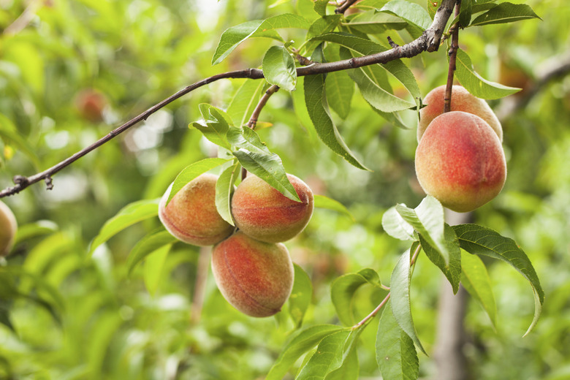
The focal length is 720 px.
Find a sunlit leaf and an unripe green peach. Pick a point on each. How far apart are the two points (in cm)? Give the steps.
Sunlit leaf: pixel (403, 297), depth: about 43.6 cm
Unripe green peach: pixel (460, 161), depth: about 45.1 cm
Offset across the image: about 9.1 cm
Depth offset = 45.1 - 43.6 = 1.5 cm
Straight-line distance = sqrt(offset across the image^2 + depth offset^2) = sqrt(9.1^2 + 1.5^2) = 9.2 cm
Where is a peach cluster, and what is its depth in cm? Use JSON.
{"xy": [248, 245], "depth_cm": 54.6}
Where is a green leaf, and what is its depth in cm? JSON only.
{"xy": [501, 252], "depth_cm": 46.1}
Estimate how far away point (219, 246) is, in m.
0.564
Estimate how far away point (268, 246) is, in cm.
55.3
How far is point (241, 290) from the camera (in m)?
0.545
